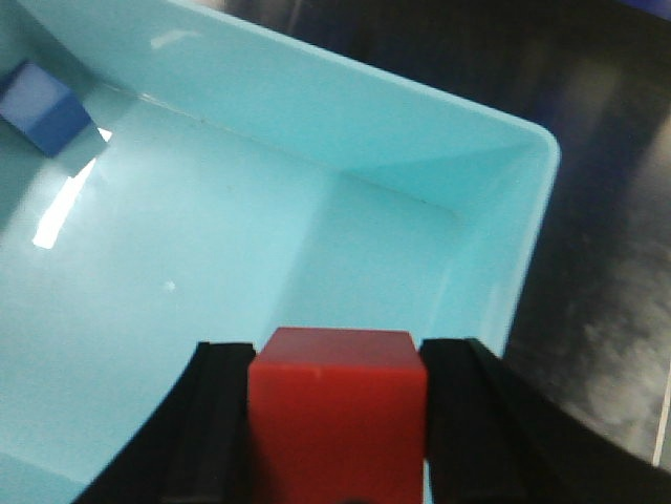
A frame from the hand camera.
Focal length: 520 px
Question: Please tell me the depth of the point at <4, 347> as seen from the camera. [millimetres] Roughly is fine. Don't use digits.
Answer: two hundred ninety millimetres

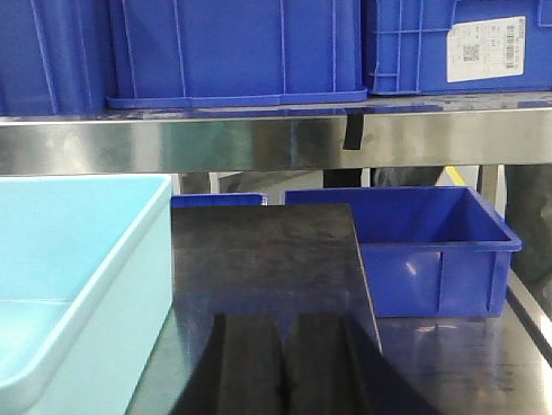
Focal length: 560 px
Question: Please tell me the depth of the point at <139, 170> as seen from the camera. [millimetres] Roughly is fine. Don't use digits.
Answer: six hundred six millimetres

